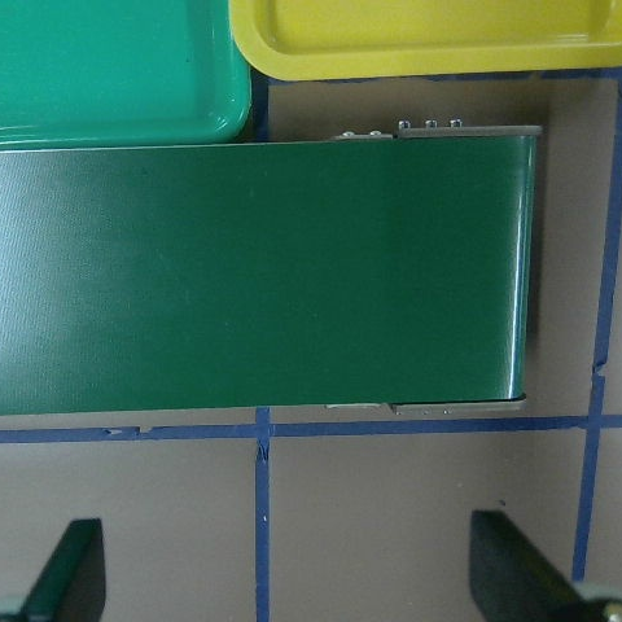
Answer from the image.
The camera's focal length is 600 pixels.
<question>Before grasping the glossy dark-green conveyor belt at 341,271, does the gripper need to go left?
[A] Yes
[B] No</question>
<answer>[B] No</answer>
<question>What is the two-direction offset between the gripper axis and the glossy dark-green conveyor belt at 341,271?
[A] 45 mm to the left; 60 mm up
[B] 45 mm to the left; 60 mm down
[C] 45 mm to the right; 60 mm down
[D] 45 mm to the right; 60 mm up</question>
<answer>[D] 45 mm to the right; 60 mm up</answer>
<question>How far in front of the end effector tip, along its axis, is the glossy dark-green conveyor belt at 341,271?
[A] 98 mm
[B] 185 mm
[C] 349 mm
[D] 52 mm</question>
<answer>[B] 185 mm</answer>
